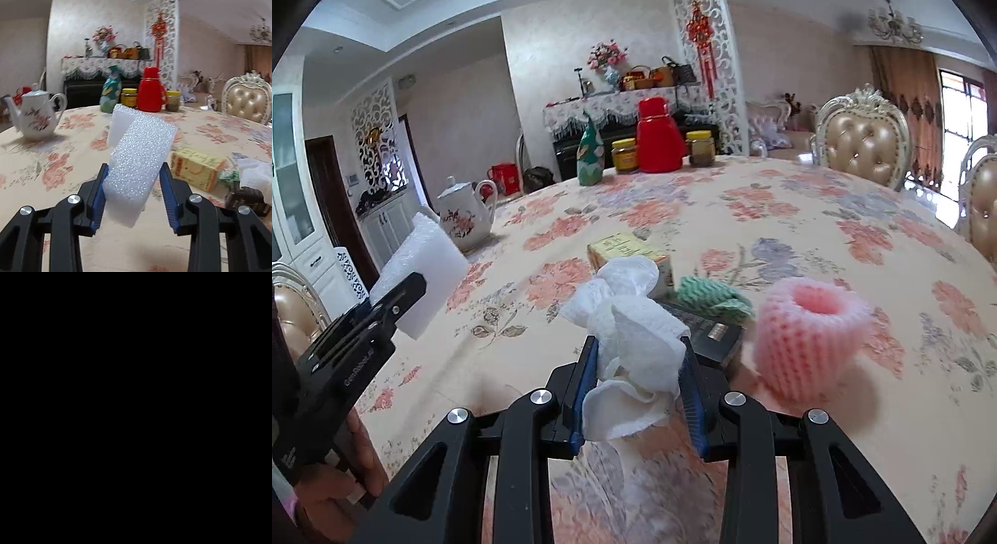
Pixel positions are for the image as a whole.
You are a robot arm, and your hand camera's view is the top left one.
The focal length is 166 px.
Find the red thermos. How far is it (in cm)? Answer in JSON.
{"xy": [150, 90], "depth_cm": 85.2}
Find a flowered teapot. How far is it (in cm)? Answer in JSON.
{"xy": [36, 114], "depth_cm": 41.6}
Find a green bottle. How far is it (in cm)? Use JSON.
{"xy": [110, 90], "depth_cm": 79.6}
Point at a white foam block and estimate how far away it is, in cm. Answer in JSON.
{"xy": [140, 155], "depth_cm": 11.2}
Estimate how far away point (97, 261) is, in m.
0.14
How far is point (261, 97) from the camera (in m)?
1.08
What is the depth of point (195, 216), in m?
0.07
